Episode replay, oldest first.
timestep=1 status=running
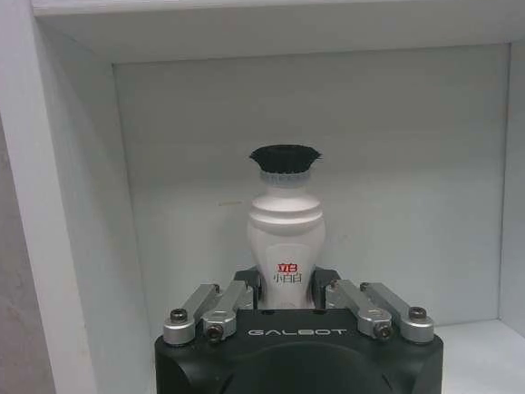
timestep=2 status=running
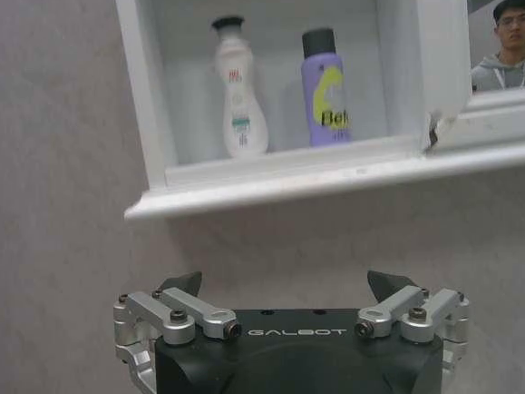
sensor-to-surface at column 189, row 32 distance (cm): 43.2
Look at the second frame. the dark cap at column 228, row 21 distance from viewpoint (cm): 37.9
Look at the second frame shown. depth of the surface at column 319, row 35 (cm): 37.5
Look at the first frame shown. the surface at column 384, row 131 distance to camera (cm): 24.5
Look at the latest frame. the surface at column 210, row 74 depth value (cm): 44.0
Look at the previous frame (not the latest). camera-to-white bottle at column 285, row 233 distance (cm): 18.6
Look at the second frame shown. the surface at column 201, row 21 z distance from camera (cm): 43.1
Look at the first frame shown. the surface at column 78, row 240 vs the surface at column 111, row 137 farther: surface at column 111, row 137
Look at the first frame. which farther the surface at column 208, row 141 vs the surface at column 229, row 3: surface at column 208, row 141
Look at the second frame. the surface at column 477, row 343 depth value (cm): 50.6
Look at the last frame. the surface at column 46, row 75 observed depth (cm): 42.4
